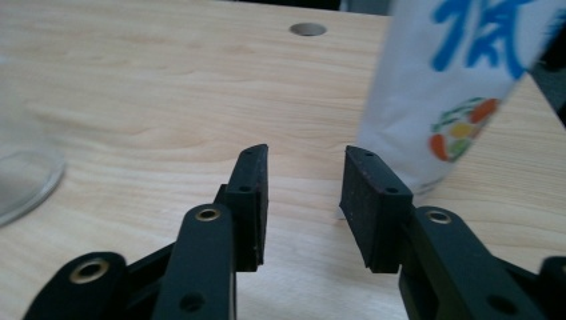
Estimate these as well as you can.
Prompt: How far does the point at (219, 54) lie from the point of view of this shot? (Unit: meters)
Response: The distance between the lens and the point at (219, 54) is 0.333 meters.

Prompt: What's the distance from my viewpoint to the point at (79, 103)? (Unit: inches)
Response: The distance from the camera to the point at (79, 103) is 10.4 inches.

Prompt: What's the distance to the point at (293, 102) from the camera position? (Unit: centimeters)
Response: Relative to the camera, the point at (293, 102) sits at a depth of 26.2 centimeters.

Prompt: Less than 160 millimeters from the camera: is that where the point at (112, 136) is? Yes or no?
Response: No

